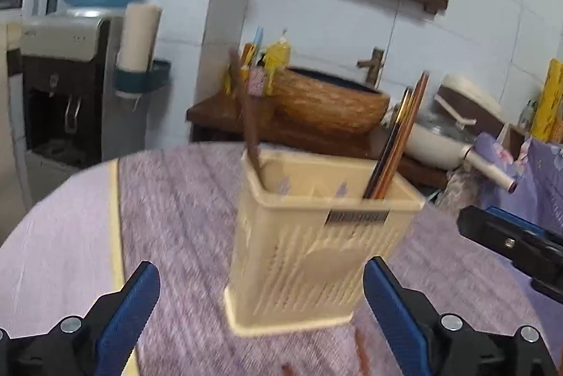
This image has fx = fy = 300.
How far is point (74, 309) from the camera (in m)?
0.228
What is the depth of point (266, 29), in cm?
111.4
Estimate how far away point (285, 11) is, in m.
1.069
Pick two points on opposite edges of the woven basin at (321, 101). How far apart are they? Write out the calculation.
True span ~ 33.7 cm
Edges: (273, 87), (381, 119)
Span in the image = sqrt((381 - 273)**2 + (119 - 87)**2) = 113 px
